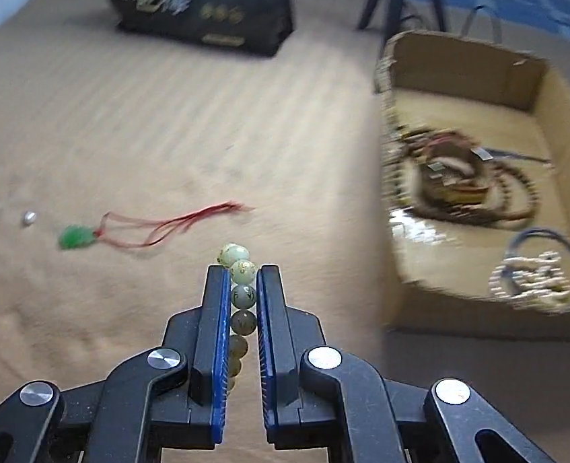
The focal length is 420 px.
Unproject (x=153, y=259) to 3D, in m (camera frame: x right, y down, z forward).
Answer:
(-0.089, 0.020, 0.272)

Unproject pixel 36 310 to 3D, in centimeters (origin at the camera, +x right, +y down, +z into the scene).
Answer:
(-16.7, 6.0, 24.5)

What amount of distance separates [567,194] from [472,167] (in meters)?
0.092

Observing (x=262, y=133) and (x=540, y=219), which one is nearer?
(x=540, y=219)

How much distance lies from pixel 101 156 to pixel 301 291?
208 mm

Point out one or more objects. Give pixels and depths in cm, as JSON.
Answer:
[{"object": "tan bed cover", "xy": [116, 126], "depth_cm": 35.1}]

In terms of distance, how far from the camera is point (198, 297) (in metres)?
0.257

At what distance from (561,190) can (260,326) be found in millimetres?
317

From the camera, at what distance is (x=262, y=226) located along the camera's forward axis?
289mm

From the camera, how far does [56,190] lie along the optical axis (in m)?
0.306

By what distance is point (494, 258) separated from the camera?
26.1 cm

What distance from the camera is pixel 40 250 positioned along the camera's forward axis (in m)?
0.273

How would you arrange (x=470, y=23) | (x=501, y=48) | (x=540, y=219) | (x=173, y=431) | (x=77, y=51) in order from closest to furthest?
(x=173, y=431) → (x=540, y=219) → (x=501, y=48) → (x=77, y=51) → (x=470, y=23)

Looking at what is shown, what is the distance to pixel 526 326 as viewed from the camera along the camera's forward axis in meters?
0.205

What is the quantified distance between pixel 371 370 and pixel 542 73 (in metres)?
0.383

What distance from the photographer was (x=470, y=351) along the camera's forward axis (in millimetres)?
234

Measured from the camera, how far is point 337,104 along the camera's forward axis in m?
0.369

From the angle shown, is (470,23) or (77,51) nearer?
(77,51)
